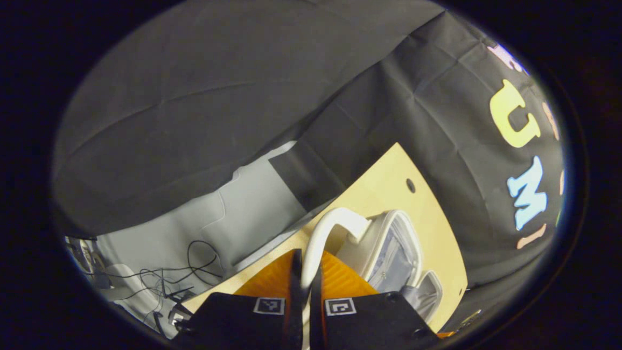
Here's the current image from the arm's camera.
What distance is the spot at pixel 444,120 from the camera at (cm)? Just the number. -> 62.0
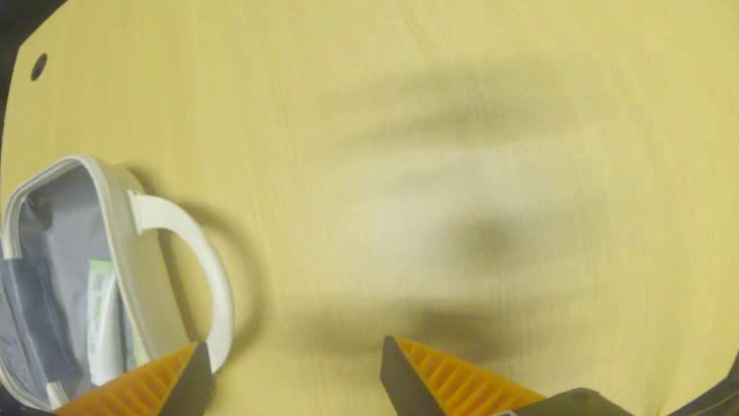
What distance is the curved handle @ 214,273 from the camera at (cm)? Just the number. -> 19.4
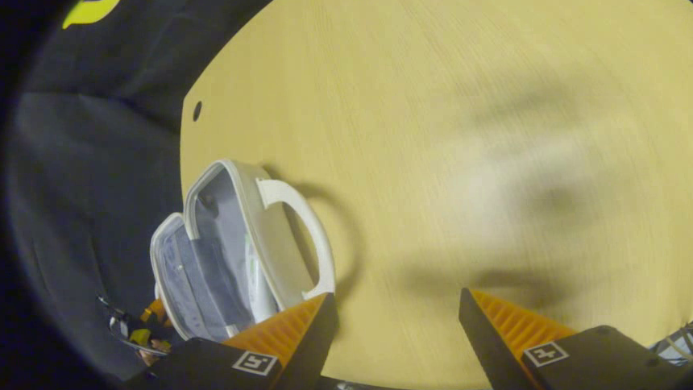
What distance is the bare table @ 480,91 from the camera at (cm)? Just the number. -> 17.1
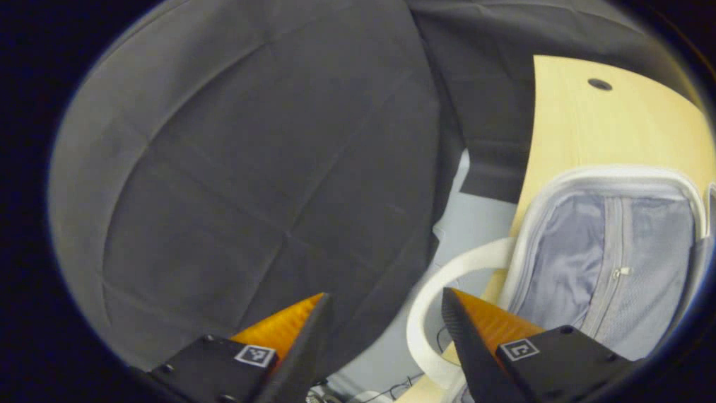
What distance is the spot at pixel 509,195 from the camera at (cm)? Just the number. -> 108.8
